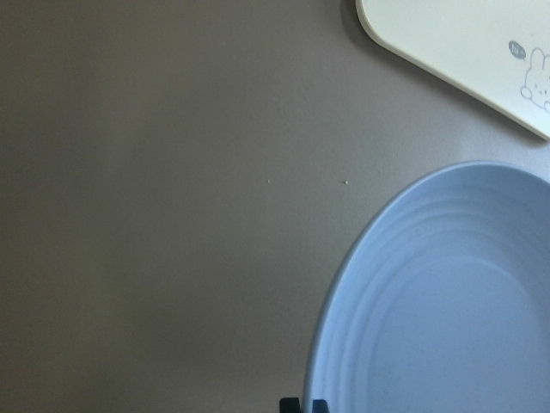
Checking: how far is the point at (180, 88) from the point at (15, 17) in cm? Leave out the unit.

9.5

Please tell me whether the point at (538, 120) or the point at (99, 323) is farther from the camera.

point at (538, 120)

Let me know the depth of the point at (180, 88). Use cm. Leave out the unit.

25.9

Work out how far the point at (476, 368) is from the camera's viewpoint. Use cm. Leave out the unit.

21.6

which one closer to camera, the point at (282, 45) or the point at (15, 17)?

point at (15, 17)

